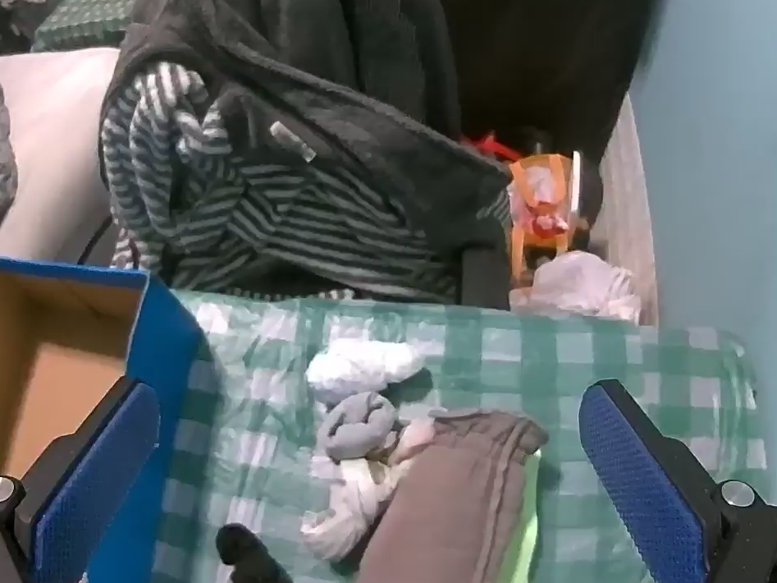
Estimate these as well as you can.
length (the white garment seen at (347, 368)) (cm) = 9.1
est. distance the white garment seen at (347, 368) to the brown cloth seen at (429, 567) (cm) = 17.1
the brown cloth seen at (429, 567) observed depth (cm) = 30.1
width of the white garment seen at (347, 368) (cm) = 4.3
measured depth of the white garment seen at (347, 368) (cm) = 39.9
